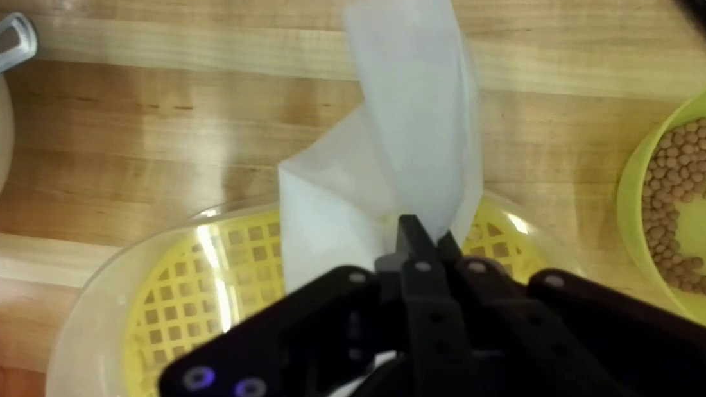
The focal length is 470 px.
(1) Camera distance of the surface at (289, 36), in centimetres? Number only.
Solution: 25.9
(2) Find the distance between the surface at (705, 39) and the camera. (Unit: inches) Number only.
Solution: 9.4
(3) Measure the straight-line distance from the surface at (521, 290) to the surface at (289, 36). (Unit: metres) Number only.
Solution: 0.196
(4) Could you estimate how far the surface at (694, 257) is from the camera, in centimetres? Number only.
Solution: 23.8
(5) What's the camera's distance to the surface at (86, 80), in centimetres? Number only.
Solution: 27.0
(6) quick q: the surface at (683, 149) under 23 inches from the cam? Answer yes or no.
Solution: yes
